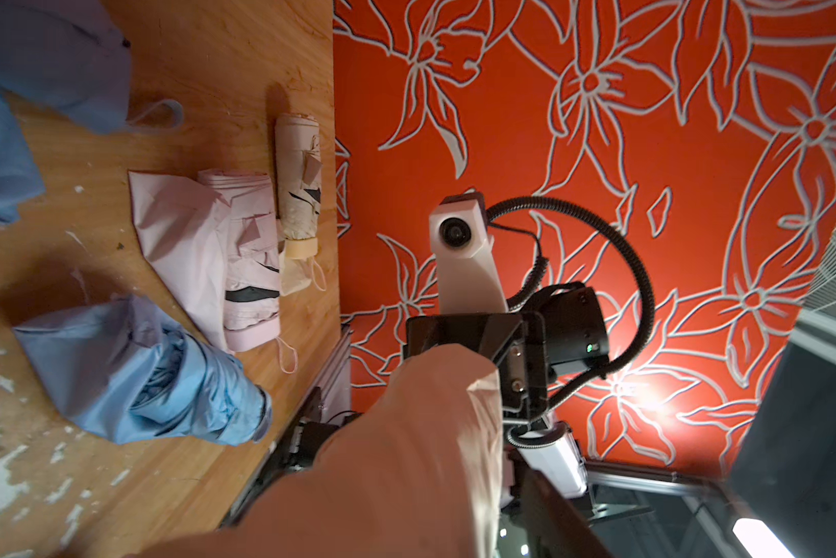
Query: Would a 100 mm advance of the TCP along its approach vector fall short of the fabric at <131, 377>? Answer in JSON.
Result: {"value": false}
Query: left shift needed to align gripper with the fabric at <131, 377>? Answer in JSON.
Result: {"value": true}
